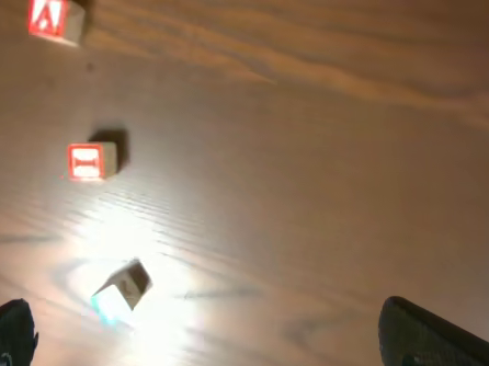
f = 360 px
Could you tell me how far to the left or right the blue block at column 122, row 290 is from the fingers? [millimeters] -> Left by 72 mm
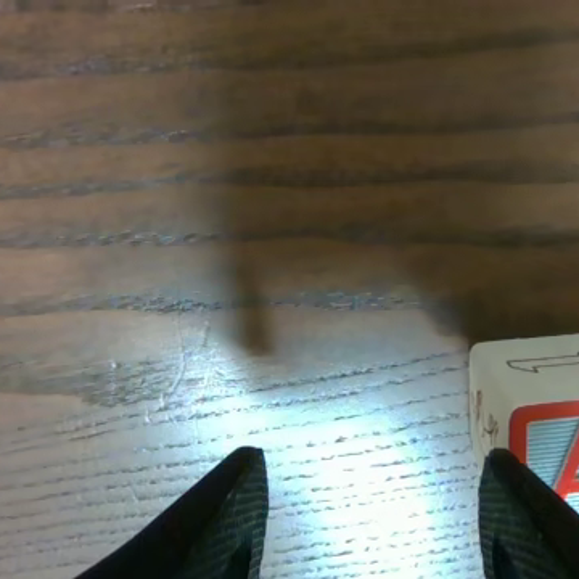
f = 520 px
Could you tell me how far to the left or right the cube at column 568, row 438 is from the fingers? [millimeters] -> Right by 37 mm
